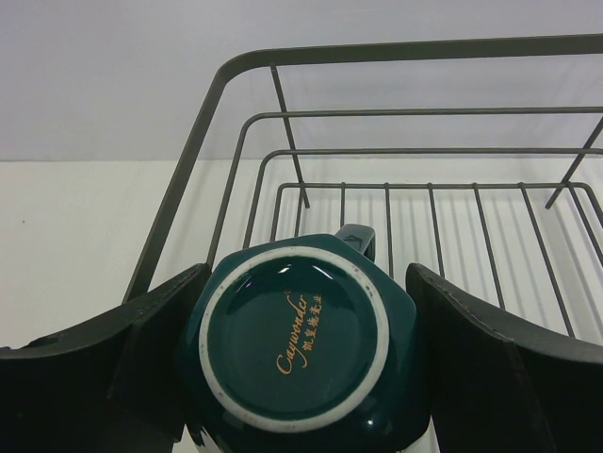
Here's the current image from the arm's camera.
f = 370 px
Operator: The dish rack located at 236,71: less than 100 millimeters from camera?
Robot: No
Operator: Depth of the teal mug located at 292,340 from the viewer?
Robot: 89 millimeters
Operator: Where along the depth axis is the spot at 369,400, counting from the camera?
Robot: 81 millimeters
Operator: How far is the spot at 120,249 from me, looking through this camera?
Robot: 279 millimeters
